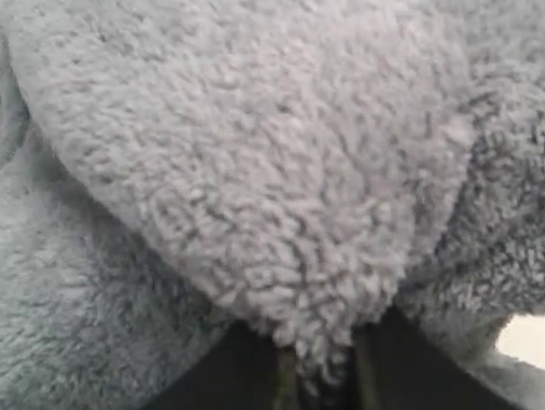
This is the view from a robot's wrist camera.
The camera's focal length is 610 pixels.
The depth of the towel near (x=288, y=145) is 10 centimetres.
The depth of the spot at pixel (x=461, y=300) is 11 centimetres.
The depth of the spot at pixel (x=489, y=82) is 10 centimetres.
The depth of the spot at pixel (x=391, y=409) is 7 centimetres.
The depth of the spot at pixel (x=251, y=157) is 10 centimetres.
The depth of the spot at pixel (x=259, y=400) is 7 centimetres.
